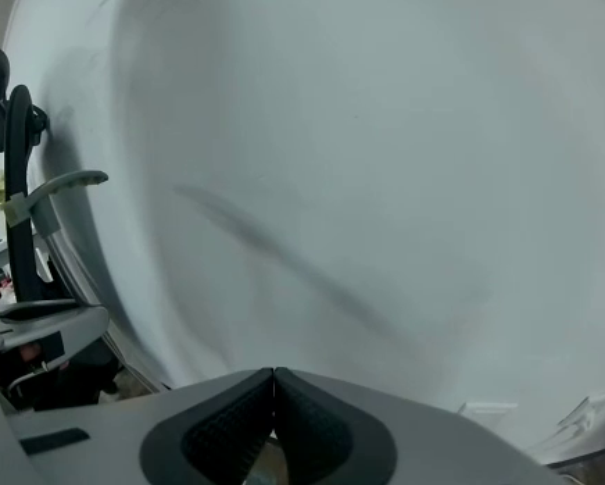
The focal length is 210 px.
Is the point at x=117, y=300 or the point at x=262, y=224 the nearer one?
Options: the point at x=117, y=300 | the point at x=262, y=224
the point at x=262, y=224
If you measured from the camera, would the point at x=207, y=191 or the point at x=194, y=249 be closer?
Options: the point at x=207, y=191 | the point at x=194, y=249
the point at x=207, y=191
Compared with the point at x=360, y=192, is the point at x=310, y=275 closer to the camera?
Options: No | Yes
No
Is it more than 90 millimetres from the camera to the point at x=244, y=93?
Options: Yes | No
Yes
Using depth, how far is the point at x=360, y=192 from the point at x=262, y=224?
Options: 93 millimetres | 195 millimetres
93 millimetres
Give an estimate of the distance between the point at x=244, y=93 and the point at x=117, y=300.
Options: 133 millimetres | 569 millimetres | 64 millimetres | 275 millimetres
569 millimetres
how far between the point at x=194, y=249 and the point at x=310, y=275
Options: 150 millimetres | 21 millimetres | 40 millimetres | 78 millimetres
150 millimetres
